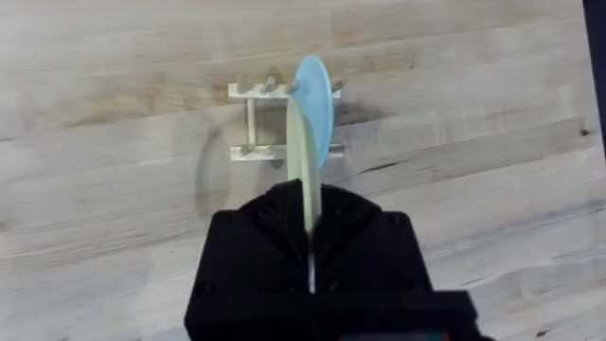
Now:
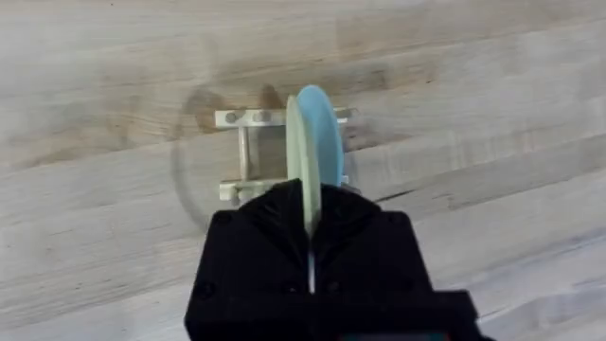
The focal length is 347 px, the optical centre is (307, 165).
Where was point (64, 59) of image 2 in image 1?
[105, 39]
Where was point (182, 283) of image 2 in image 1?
[195, 236]
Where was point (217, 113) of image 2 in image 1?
[230, 85]
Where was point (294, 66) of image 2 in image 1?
[295, 51]
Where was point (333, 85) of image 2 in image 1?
[329, 68]
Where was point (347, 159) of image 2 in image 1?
[342, 133]
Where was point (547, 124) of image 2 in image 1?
[519, 108]
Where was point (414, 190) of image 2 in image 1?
[401, 162]
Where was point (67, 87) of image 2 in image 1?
[106, 62]
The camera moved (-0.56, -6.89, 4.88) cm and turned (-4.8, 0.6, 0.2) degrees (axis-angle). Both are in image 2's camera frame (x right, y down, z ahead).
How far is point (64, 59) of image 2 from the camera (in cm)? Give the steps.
Match in image 1: (105, 39)
Lens distortion: small
Without the rotation = (105, 39) rotated by (4.8, -0.6, -0.2) degrees = (92, 5)
Disparity in y = 5 - 59 = -54 px
Pixels from centre = 5 - 165 = -160 px
Depth = (focal length × move down - pixels from centre × move ahead) / disparity = (347 × (-6.89) - (-160) × 4.88) / (-54) = (-2390.83 - (-780.8)) / (-54) = -1610.03 / (-54) = 29.8 cm
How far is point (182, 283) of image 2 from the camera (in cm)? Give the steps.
Match in image 1: (195, 236)
Lens distortion: small
Without the rotation = (195, 236) rotated by (4.8, -0.6, -0.2) degrees = (193, 207)
Disparity in y = 207 - 283 = -76 px
Pixels from centre = 207 - 165 = 42 px
Depth = (focal length × move down - pixels from centre × move ahead) / disparity = (347 × (-6.89) - 42 × 4.88) / (-76) = (-2390.83 - 204.96) / (-76) = -2595.79 / (-76) = 34.2 cm
